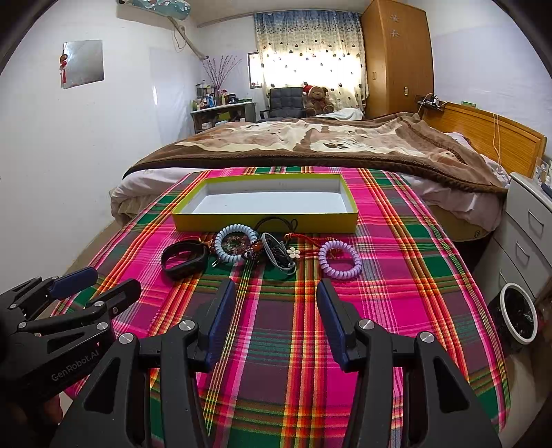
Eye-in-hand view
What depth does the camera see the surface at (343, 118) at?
About 2.054 m
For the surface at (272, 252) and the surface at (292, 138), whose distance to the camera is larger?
The surface at (292, 138)
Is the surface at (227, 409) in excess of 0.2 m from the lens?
Nope
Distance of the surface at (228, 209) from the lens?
About 0.367 m
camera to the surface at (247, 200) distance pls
About 0.390 m
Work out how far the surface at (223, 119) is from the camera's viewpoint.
About 2.397 m
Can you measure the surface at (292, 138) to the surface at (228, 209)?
About 0.885 m
